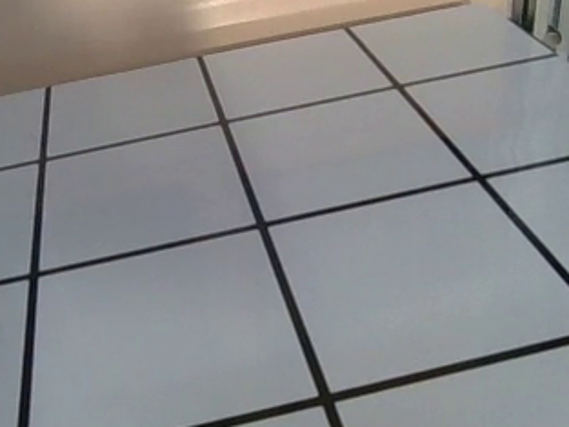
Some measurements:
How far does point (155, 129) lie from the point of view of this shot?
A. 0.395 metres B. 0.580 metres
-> A.
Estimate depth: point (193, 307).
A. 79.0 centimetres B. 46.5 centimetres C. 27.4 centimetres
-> C.
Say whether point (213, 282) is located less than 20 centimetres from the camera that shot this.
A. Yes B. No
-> B.
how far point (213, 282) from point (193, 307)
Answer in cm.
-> 1.6 centimetres
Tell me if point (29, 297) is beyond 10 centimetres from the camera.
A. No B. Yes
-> B.
